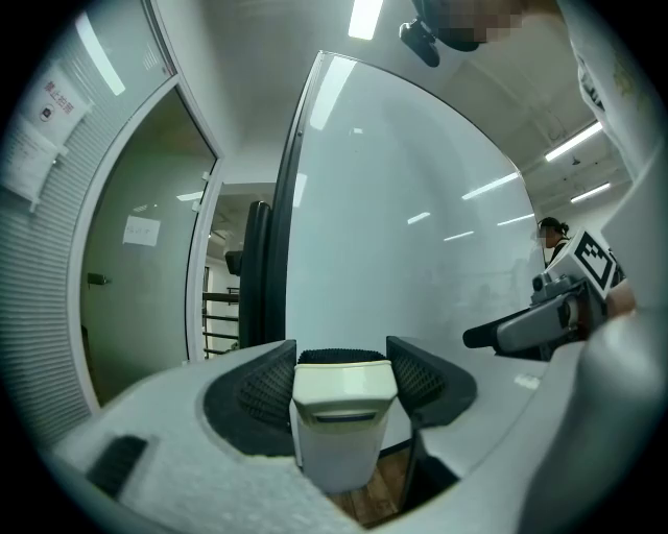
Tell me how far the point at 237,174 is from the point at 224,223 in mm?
2792

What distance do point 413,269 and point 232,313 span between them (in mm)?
3933

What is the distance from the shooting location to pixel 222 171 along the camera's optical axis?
4.160 ft

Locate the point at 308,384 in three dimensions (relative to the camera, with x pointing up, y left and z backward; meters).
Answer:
(-0.056, 0.013, -0.063)

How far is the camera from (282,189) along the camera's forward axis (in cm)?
14.7

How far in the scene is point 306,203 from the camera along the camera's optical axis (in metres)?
0.15

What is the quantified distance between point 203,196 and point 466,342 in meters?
1.89

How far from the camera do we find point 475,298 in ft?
0.69

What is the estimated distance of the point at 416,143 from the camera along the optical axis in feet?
0.73

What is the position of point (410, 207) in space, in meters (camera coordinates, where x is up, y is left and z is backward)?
(0.079, -0.099, -0.193)

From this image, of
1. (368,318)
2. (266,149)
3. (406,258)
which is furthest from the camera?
(266,149)

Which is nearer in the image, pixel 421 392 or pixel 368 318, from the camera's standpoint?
pixel 421 392

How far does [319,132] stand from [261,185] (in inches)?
63.79

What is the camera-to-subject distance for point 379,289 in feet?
0.54

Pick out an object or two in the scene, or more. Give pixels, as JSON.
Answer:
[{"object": "eraser", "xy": [343, 417]}]

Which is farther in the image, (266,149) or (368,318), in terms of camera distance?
(266,149)

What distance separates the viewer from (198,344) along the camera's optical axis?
1.05 metres

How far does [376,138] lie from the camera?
0.20 metres
